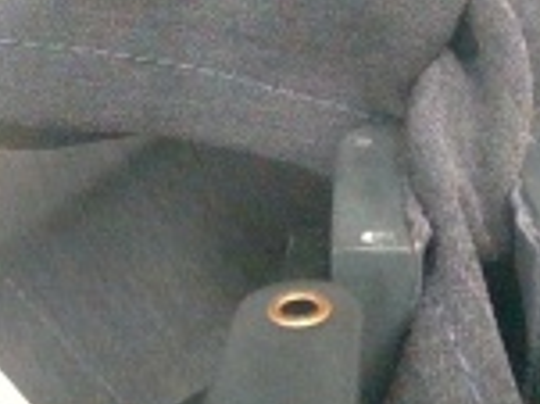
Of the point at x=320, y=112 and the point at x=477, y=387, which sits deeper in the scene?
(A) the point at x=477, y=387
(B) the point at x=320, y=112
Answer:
(B)
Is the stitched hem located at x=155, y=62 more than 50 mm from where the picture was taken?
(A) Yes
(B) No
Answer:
(A)
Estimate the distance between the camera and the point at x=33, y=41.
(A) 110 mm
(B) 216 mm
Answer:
(A)
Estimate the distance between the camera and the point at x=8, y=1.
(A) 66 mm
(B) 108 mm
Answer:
(B)
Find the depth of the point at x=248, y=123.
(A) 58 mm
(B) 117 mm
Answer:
(B)
